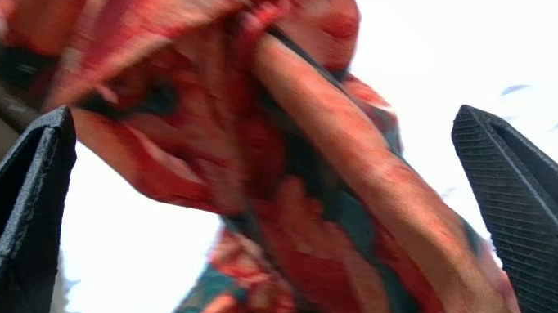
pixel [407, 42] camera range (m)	0.614
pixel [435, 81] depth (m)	0.574
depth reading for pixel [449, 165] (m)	0.516
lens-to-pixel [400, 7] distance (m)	0.645
